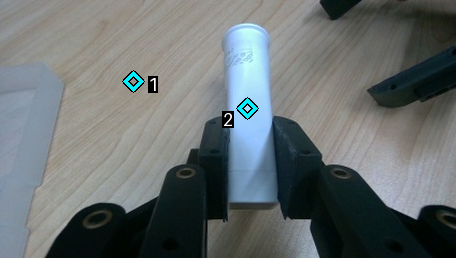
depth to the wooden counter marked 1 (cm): 15.9
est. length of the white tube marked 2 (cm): 7.5
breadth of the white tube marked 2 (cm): 1.8
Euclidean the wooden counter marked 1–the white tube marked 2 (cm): 10.1
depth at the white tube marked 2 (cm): 9.2
